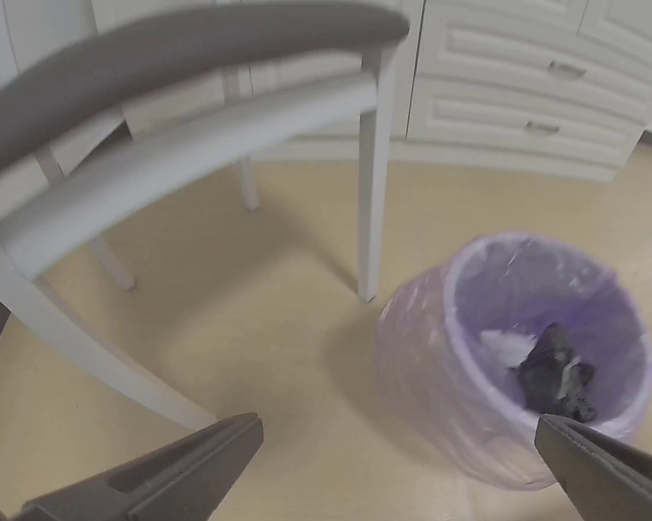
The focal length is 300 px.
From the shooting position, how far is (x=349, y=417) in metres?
0.404

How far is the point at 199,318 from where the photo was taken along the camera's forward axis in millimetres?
543

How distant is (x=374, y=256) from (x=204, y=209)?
0.502 meters

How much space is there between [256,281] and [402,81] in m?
0.582

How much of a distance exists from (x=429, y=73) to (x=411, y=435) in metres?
0.766

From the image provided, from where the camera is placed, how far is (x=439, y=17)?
1.753 ft

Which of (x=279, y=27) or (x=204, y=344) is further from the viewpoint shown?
(x=204, y=344)

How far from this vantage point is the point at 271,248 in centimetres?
64.6

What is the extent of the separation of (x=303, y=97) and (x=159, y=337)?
486 millimetres

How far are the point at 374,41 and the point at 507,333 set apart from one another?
0.344m

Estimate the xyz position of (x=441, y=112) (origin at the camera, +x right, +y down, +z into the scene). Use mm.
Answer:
(290, -398, 714)

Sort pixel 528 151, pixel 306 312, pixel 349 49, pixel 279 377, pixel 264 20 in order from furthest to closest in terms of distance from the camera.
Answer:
pixel 528 151, pixel 306 312, pixel 279 377, pixel 349 49, pixel 264 20

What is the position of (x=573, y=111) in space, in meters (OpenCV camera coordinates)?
(0.673, -0.442, 0.621)

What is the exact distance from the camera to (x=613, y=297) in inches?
9.27

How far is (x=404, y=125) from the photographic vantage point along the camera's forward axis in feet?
2.498

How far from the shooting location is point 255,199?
0.720m

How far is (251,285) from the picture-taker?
0.583 meters

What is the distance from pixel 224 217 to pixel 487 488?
74.3 cm

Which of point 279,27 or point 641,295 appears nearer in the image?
point 279,27

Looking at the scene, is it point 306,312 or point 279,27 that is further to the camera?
point 306,312

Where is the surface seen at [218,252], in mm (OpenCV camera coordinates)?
(-230, -19, 652)

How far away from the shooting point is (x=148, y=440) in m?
0.401

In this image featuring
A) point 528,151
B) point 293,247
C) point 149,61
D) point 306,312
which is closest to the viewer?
point 149,61
